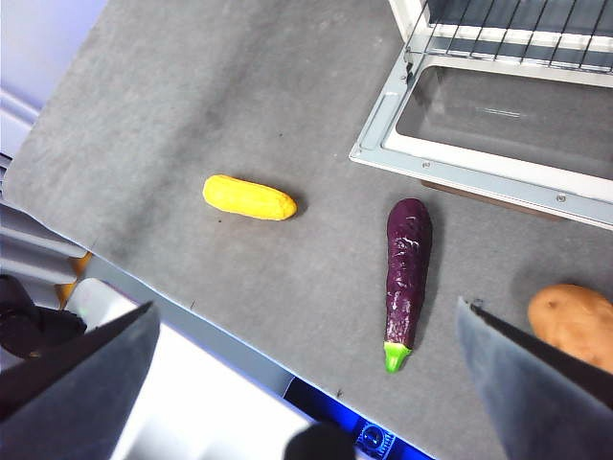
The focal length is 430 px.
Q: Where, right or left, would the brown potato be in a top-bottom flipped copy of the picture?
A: Right.
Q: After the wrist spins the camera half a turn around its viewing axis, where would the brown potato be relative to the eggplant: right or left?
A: Left.
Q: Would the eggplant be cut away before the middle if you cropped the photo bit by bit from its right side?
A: Yes.
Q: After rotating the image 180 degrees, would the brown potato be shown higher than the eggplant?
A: Yes.
